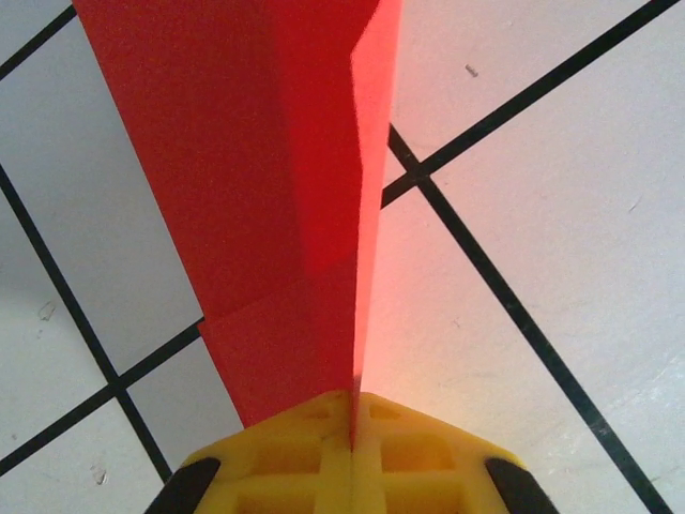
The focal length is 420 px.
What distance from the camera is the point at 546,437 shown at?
0.096 m

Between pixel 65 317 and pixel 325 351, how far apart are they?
78mm

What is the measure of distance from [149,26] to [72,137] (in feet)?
0.129

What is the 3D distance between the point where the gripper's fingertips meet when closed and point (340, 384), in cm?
0.8

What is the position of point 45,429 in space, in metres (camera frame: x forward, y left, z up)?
(0.120, 0.085, -0.049)

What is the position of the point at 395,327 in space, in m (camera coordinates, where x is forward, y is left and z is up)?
(0.103, -0.013, -0.016)

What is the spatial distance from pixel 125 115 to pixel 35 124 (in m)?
0.031

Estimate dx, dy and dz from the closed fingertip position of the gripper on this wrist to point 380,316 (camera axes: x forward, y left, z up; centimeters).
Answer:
(1.0, -0.8, 2.0)

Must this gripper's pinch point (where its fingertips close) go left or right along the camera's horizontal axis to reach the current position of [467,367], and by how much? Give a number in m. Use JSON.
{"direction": "right", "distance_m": 0.029}

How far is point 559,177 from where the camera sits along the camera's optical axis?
0.322 ft

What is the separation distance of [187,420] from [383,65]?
0.105 meters

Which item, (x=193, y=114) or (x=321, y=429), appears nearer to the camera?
(x=321, y=429)

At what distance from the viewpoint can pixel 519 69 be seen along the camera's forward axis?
0.101 m

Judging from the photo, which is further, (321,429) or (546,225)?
(546,225)

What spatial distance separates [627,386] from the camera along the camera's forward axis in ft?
0.308

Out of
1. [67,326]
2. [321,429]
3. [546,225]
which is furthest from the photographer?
[67,326]

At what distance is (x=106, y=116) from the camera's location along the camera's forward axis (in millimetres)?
121

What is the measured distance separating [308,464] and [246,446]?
0.011 m

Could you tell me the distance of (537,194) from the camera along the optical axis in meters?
0.099

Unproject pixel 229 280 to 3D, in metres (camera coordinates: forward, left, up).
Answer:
(0.108, 0.028, -0.005)

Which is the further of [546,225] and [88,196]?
[88,196]

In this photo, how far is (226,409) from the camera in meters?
0.111

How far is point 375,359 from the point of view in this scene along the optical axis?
10.4 centimetres

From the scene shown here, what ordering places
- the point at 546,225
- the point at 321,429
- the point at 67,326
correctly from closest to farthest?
the point at 321,429
the point at 546,225
the point at 67,326

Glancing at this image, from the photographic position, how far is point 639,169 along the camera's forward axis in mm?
95

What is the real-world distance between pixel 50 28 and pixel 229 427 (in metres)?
0.128

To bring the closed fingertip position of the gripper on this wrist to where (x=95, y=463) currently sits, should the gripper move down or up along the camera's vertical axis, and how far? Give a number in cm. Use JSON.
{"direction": "down", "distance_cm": 2.3}
